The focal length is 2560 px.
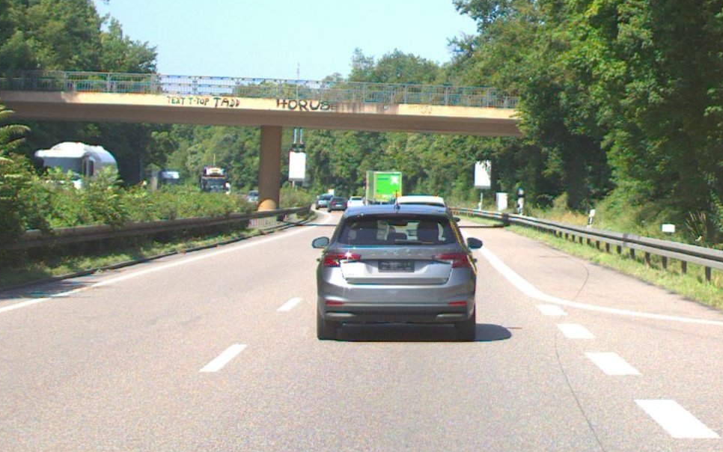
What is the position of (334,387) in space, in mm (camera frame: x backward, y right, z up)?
(-20429, -215, -1275)

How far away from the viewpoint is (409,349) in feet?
83.0

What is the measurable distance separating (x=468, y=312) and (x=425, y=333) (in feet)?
8.18

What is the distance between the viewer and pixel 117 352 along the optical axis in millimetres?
24534

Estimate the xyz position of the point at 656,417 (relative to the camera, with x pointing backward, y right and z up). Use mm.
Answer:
(-18023, 2081, -1339)

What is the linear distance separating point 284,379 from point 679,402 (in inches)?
148

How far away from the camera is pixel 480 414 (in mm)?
18061

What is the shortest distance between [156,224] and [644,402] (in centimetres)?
4349

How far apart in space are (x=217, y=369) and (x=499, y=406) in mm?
4368

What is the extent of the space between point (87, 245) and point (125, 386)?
102 feet

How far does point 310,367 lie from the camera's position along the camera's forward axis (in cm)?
2263

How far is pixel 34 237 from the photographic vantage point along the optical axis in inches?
1722

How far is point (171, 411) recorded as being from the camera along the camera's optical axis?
18.0 m

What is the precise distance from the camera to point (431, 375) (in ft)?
71.5

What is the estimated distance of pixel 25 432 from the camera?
53.8ft

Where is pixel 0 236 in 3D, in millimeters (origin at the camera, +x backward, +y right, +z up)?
(-40702, -5688, -175)

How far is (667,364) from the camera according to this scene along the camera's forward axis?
76.3ft

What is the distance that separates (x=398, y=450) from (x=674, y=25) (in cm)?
4881
